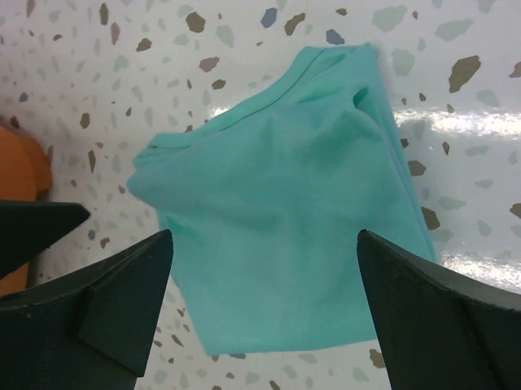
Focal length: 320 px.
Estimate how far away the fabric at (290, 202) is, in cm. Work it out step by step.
Real size ≈ 21.9 cm
Edge pixels: (243, 102), (356, 341)
Size in the image = √((356 - 243)² + (341 - 102)²) = 264 px
Depth = focal length × real size / size in the image = 320 × 21.9 / 264 = 26.5 cm
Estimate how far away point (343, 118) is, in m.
0.21
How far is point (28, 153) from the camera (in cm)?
37.2
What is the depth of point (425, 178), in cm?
23.1
